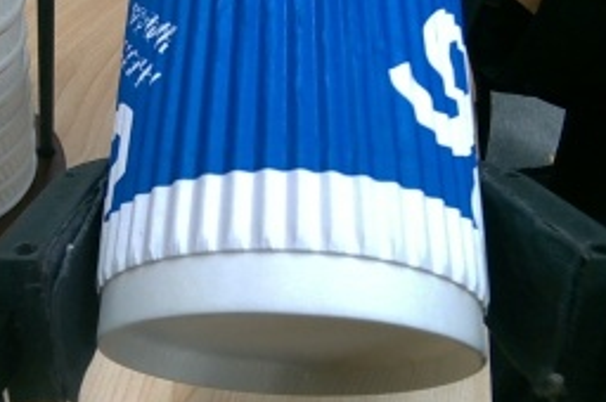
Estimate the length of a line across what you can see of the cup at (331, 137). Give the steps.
Real span ≈ 5.2 cm
Edges: (114, 137), (474, 137)
Span in the image = 474 − 114 = 360 px
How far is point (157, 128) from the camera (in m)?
0.069
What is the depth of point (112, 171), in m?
0.074
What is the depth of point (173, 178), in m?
0.064
